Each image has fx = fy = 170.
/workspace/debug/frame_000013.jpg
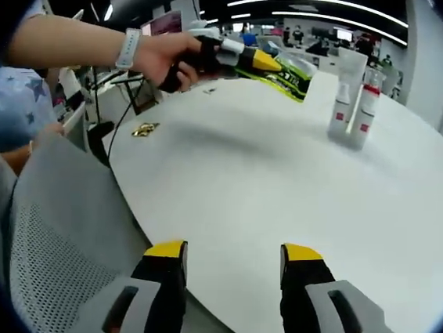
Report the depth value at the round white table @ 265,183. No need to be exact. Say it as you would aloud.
Two hundred twenty-six millimetres.

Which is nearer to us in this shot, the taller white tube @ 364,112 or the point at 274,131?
The taller white tube @ 364,112.

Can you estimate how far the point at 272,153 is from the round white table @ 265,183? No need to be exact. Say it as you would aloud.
Sixty-seven millimetres.

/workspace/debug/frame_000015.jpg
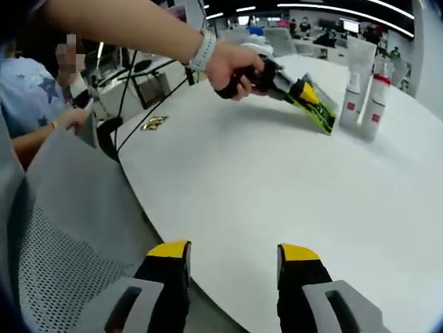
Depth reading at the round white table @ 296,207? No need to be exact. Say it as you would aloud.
One hundred seventy-eight millimetres.

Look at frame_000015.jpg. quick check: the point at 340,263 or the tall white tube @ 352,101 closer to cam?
The point at 340,263.

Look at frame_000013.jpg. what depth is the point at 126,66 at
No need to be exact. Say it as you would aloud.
One hundred eighty-one millimetres.

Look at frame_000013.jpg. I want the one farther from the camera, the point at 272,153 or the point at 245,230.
The point at 272,153.

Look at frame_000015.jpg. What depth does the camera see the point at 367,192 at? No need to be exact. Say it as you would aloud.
One hundred sixty-two millimetres.

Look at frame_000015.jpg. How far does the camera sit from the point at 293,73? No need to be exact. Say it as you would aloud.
Five hundred thirty-one millimetres.

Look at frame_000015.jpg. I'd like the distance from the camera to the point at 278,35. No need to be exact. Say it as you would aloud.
One thousand three hundred thirty-nine millimetres.

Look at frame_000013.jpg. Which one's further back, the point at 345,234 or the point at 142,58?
The point at 142,58.

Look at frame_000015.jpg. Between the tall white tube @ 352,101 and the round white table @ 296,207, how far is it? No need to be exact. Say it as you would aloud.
Two hundred twenty-five millimetres.

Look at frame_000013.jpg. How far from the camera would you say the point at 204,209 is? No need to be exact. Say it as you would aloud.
Two hundred nine millimetres.

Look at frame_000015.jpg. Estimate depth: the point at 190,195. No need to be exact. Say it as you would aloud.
Two hundred twenty millimetres.

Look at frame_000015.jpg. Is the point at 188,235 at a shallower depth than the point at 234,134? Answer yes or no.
Yes.

